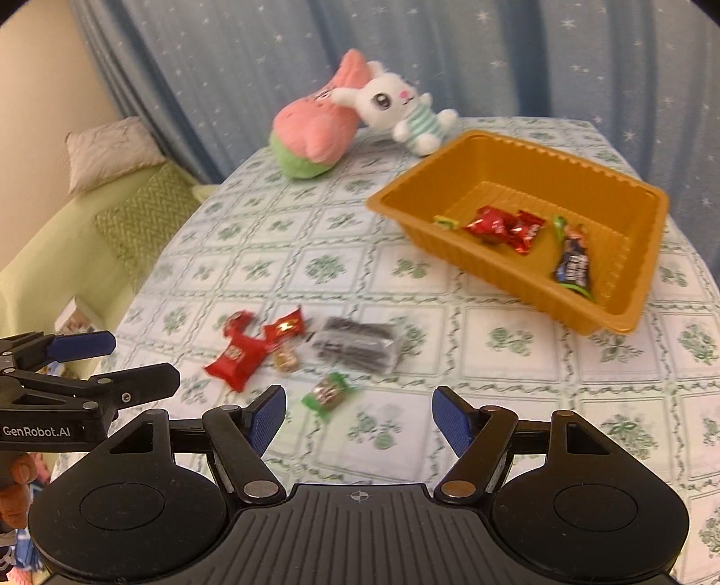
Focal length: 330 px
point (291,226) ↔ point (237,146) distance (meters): 0.915
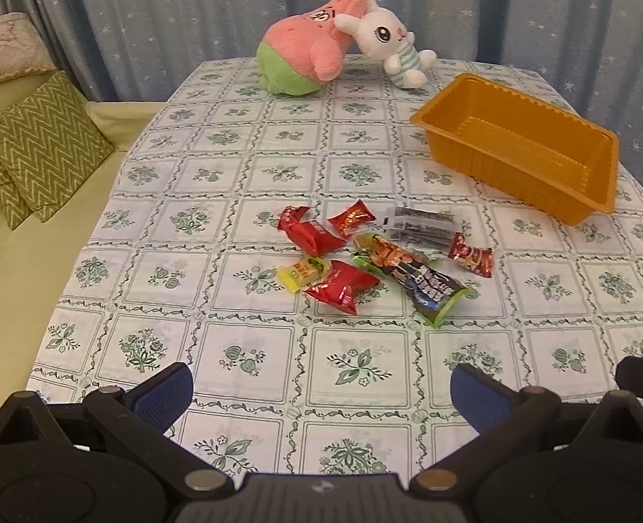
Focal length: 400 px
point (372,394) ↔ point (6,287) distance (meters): 1.037
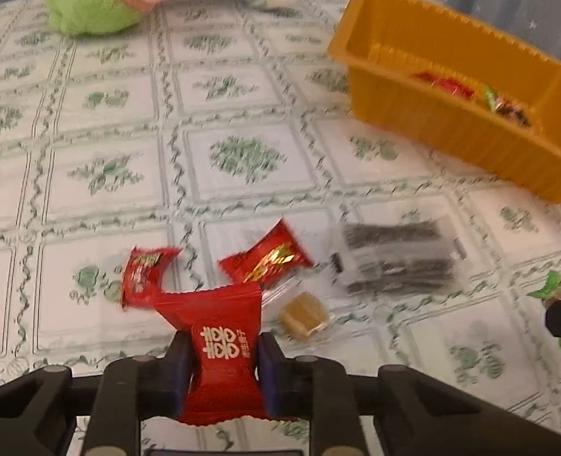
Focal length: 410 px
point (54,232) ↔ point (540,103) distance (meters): 0.499
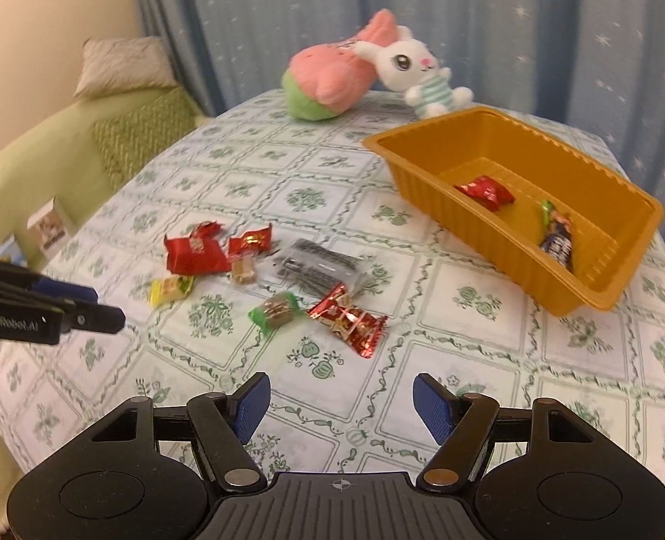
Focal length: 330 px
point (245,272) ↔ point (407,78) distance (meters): 0.391
